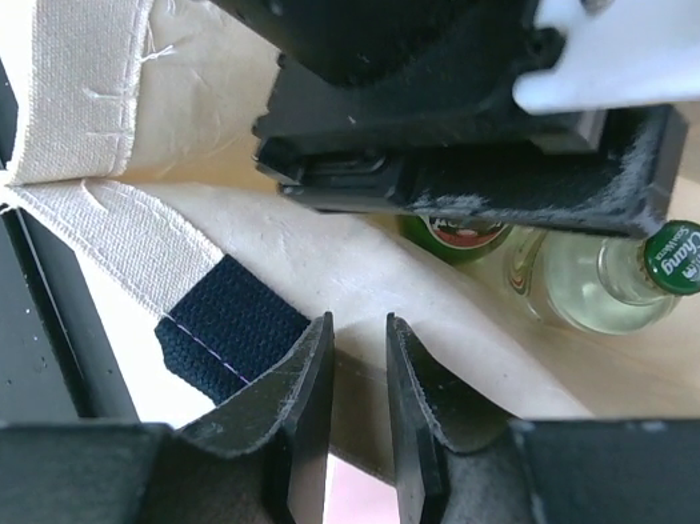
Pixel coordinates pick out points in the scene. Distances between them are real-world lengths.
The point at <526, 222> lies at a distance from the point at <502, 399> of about 6.8 centimeters.
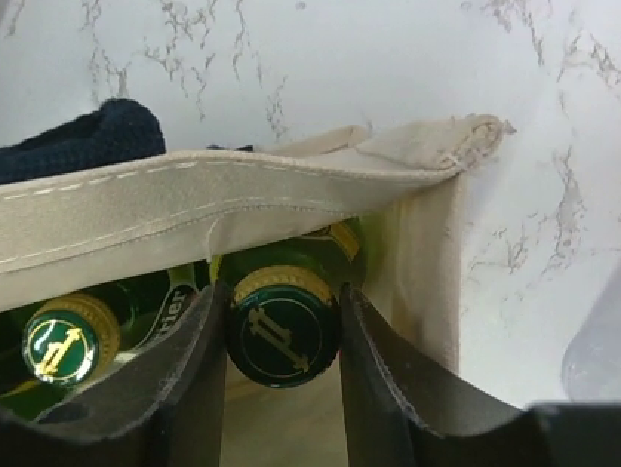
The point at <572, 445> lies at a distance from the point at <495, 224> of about 34.4 centimeters.
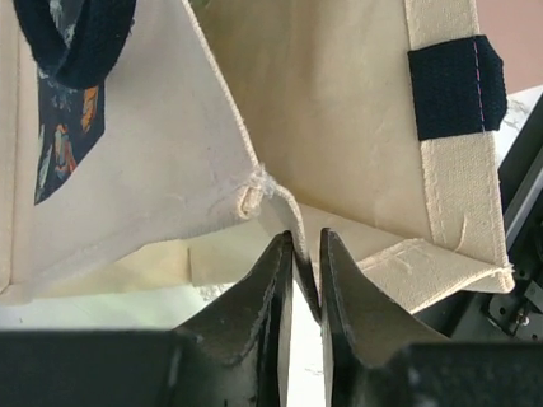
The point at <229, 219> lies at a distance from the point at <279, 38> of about 15.6 centimeters.
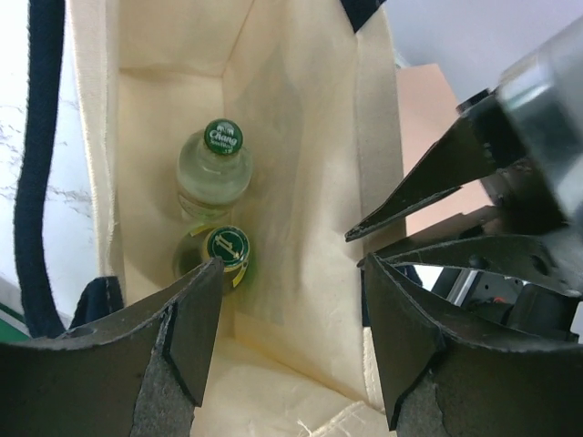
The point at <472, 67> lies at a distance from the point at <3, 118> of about 60.2 centimeters.
